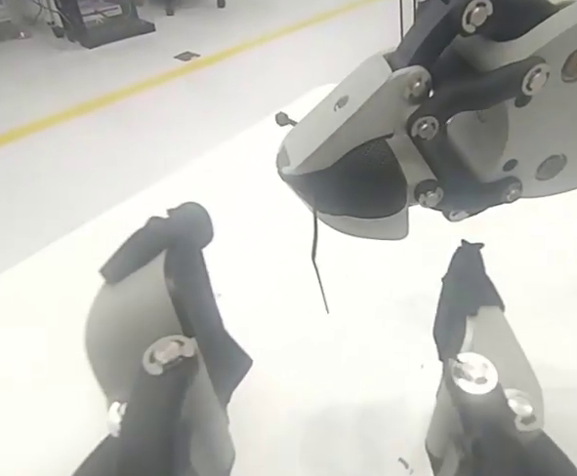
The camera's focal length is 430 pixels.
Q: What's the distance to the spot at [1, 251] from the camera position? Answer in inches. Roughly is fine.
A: 55 in.
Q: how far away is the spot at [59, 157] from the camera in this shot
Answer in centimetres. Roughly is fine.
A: 180 cm.
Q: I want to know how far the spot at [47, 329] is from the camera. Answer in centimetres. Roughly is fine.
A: 38 cm.
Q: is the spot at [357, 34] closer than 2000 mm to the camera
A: No.
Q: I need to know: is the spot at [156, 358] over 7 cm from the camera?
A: Yes.
